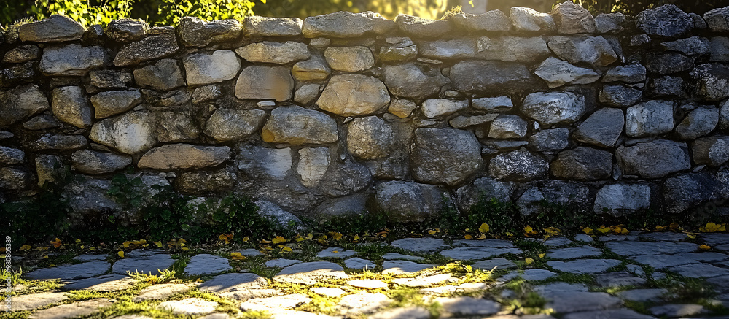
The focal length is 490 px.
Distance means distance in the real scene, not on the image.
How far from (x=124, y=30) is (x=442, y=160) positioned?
83.9 inches

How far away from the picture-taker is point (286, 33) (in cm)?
307

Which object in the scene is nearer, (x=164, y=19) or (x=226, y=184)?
(x=226, y=184)

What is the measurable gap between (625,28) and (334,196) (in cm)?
222

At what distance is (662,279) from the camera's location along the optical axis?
6.56 feet

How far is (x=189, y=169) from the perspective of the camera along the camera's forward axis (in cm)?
311

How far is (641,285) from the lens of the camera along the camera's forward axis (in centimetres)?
192

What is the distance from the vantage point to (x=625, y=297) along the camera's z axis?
174cm

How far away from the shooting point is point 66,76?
9.84 ft

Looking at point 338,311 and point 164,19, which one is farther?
point 164,19

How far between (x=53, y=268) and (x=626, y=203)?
11.0 feet

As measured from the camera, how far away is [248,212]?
10.0ft

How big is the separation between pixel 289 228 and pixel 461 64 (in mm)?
1523

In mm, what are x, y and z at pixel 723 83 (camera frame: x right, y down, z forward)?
(2348, -496, 3201)

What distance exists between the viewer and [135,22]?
3039mm

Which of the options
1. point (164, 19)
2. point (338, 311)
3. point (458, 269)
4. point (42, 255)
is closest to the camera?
point (338, 311)

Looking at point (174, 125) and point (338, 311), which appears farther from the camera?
point (174, 125)

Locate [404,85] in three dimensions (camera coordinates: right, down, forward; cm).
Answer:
(26, -48, 313)

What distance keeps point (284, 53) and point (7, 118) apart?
1.72m

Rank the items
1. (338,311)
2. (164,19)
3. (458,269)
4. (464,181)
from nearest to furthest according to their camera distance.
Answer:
1. (338,311)
2. (458,269)
3. (464,181)
4. (164,19)

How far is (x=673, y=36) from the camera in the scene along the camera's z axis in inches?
126

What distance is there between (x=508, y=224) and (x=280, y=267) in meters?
1.58

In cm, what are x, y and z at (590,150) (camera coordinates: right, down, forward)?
(150, -6, 324)
